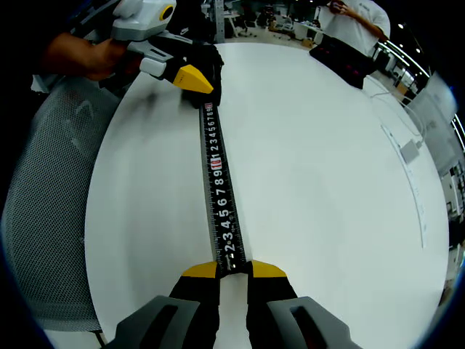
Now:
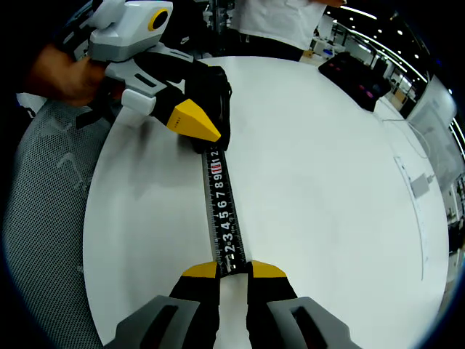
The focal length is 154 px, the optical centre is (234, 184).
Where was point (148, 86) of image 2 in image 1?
[160, 56]
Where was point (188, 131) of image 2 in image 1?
[189, 86]
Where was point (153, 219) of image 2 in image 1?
[155, 158]
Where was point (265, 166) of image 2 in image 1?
[252, 117]
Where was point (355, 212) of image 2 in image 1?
[338, 158]
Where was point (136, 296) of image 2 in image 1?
[130, 229]
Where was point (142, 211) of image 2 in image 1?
[146, 154]
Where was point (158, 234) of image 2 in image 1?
[158, 168]
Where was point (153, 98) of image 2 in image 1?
[164, 63]
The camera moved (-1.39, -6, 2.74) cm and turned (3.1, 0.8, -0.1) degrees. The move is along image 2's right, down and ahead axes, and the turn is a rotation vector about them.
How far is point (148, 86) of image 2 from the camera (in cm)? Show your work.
Match in image 1: (160, 56)
Lens distortion: too large to triangulate
Depth by eye ≈ 10.4 cm
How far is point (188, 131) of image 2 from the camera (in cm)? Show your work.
Match in image 1: (189, 86)
Lens distortion: too large to triangulate
Depth by eye ≈ 13.5 cm
